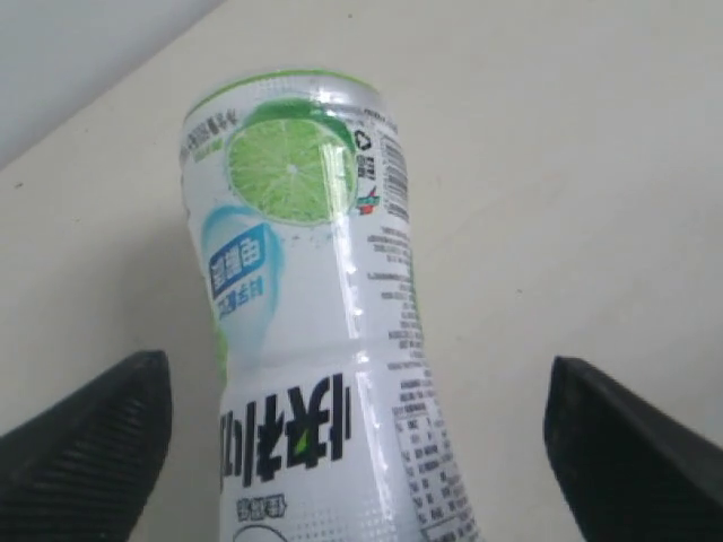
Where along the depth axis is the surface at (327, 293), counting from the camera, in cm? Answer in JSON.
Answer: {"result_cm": 13.5}
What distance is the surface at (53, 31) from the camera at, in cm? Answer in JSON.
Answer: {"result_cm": 22.1}
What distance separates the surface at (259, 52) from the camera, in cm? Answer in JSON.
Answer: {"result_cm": 24.5}
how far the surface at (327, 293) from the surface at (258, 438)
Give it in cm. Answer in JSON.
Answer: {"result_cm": 3.7}
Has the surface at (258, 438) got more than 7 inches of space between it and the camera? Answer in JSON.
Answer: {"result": false}
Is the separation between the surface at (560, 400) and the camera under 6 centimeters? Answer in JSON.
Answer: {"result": false}
